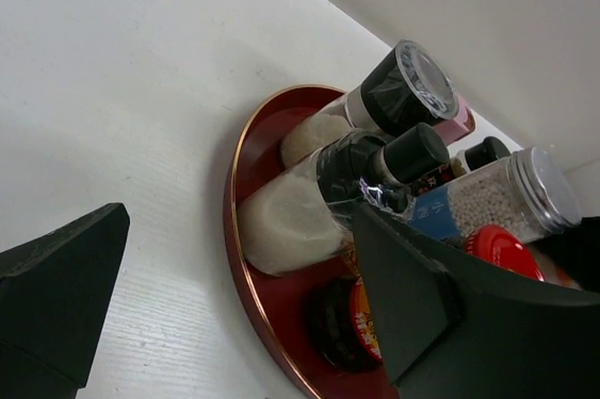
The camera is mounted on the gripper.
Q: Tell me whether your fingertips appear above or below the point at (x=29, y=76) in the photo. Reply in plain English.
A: The fingertips appear below the point at (x=29, y=76) in the photo.
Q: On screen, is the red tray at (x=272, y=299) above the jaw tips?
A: No.
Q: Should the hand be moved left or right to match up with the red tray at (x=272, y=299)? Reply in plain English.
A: To reach the red tray at (x=272, y=299), the hand has to go right.
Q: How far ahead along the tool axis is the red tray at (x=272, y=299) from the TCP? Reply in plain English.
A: Along the gripper's pointing direction, the red tray at (x=272, y=299) lies ahead of the fingertips by 2.9 centimeters.
